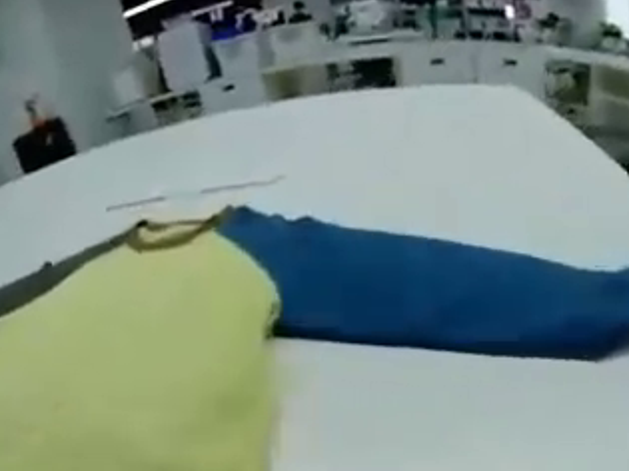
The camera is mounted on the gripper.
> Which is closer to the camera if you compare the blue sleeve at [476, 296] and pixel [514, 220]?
blue sleeve at [476, 296]
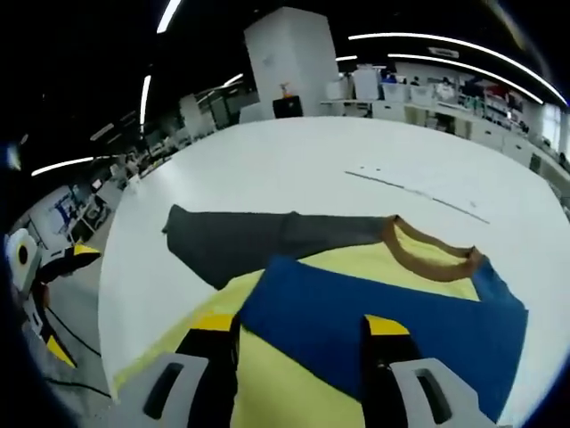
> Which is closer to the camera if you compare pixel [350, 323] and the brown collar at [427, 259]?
pixel [350, 323]
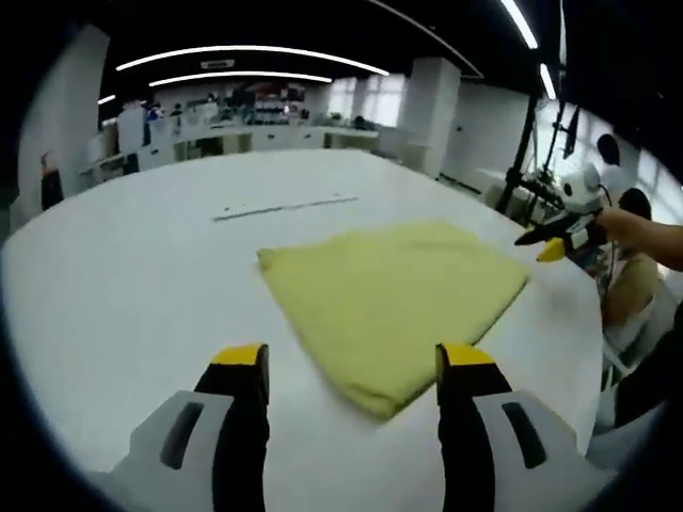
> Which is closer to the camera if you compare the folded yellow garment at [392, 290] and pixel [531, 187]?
folded yellow garment at [392, 290]
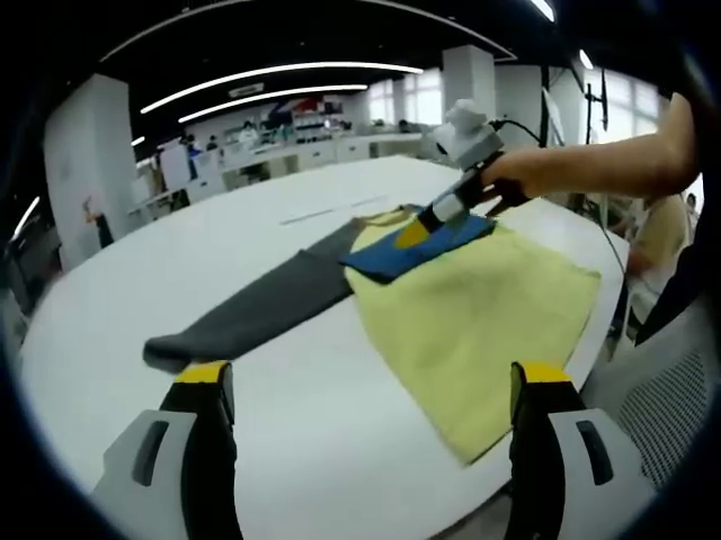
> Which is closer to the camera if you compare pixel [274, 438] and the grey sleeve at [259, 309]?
pixel [274, 438]
